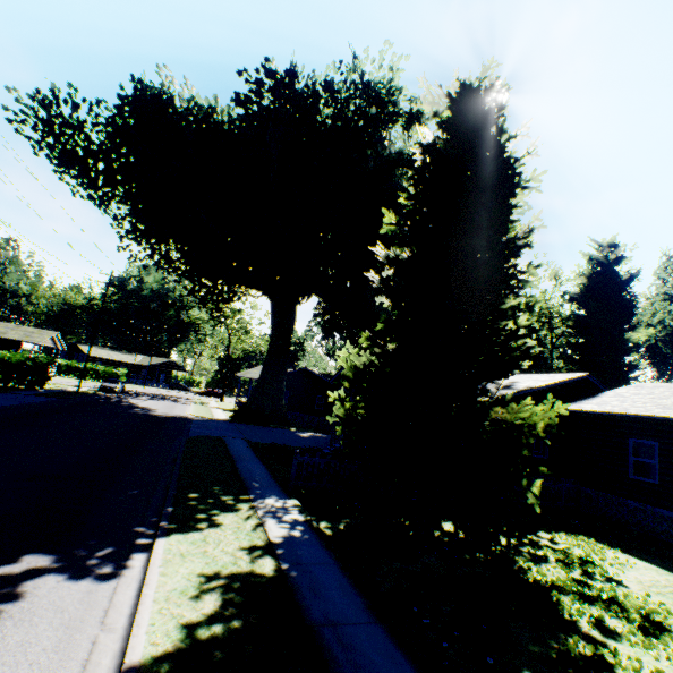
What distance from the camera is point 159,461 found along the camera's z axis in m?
13.1

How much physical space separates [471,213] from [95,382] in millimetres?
68237

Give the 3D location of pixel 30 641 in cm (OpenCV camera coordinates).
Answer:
(-333, 332, 400)

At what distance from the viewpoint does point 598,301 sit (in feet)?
124

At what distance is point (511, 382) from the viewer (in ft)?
67.7

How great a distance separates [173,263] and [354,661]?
34.0 meters

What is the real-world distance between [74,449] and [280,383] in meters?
23.8

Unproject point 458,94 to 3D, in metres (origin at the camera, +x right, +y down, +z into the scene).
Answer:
(3.79, -7.50, 11.20)

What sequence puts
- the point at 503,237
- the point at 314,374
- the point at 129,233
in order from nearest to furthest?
the point at 503,237 < the point at 129,233 < the point at 314,374

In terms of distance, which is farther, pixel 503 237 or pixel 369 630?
pixel 503 237

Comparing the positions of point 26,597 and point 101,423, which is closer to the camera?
point 26,597

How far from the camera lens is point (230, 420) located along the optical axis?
31221 millimetres

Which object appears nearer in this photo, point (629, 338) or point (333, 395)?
point (333, 395)

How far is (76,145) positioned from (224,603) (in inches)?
1430

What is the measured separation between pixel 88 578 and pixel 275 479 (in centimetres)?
760

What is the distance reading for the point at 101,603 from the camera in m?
4.83

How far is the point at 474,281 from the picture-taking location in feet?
28.2

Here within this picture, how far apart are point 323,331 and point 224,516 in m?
35.9

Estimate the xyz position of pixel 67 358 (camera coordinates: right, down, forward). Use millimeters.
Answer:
(-56317, 4674, 77112)

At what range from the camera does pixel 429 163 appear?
35.2 ft

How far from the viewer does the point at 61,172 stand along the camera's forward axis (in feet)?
85.1

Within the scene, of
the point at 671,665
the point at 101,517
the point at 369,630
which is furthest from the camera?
the point at 101,517

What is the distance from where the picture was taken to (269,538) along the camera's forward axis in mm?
7498
